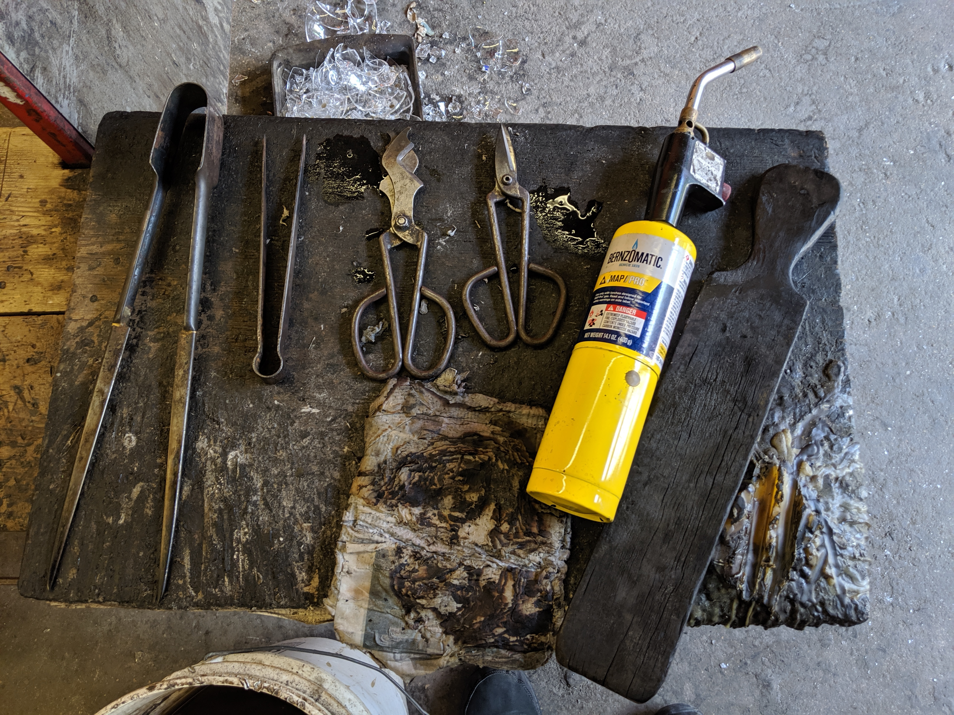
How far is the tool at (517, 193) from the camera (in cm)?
68.3
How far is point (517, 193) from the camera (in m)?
0.675
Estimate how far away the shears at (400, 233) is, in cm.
67.8
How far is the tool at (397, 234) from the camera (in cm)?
67.8
